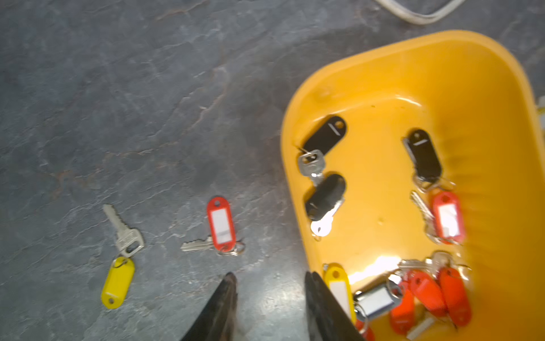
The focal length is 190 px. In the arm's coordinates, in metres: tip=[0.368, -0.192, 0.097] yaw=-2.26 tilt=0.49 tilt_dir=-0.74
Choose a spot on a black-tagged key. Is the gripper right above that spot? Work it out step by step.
Black-tagged key: at (328, 194)
Going straight down, the gripper lands at: (268, 229)
Gap right in the picture ≈ 0.056 m
Gap up in the picture ≈ 0.033 m
Picture right, in the arm's axes = (cos(yaw), sin(yaw)) = (cos(-2.26), sin(-2.26)) = (-0.636, -0.772)
Picture up, in the arm's axes = (-sin(yaw), cos(yaw)) = (0.772, -0.636)
Move = gap right × picture right + gap up × picture up = 0.056 × (-0.636, -0.772) + 0.033 × (0.772, -0.636) = (-0.010, -0.064) m
Target = tip + move = (0.368, -0.192) + (-0.010, -0.064) = (0.358, -0.256) m
Distance to move = √((-0.010)² + (-0.064)²) = 0.065 m
Lined up (within 0.02 m)? 0.065 ≥ 0.02, so no
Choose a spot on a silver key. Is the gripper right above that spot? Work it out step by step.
Silver key: at (129, 236)
Going straight down, the gripper lands at: (268, 229)
Gap right in the picture ≈ -0.135 m
Gap up in the picture ≈ -0.005 m
Picture right, in the arm's axes = (cos(yaw), sin(yaw)) = (cos(-2.26), sin(-2.26)) = (-0.636, -0.772)
Picture up, in the arm's axes = (-sin(yaw), cos(yaw)) = (0.772, -0.636)
Move = gap right × picture right + gap up × picture up = -0.135 × (-0.636, -0.772) + (-0.005) × (0.772, -0.636) = (0.082, 0.107) m
Target = tip + move = (0.368, -0.192) + (0.082, 0.107) = (0.450, -0.085) m
Distance to move = √(0.082² + 0.107²) = 0.135 m
Lined up (within 0.02 m)? 0.135 ≥ 0.02, so no
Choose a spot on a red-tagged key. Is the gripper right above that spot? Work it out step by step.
Red-tagged key: at (451, 282)
Going straight down, the gripper lands at: (268, 229)
Gap right in the picture ≈ 0.174 m
Gap up in the picture ≈ -0.046 m
Picture right, in the arm's axes = (cos(yaw), sin(yaw)) = (cos(-2.26), sin(-2.26)) = (-0.636, -0.772)
Picture up, in the arm's axes = (-sin(yaw), cos(yaw)) = (0.772, -0.636)
Move = gap right × picture right + gap up × picture up = 0.174 × (-0.636, -0.772) + (-0.046) × (0.772, -0.636) = (-0.146, -0.105) m
Target = tip + move = (0.368, -0.192) + (-0.146, -0.105) = (0.222, -0.297) m
Distance to move = √((-0.146)² + (-0.105)²) = 0.180 m
Lined up (within 0.02 m)? 0.180 ≥ 0.02, so no
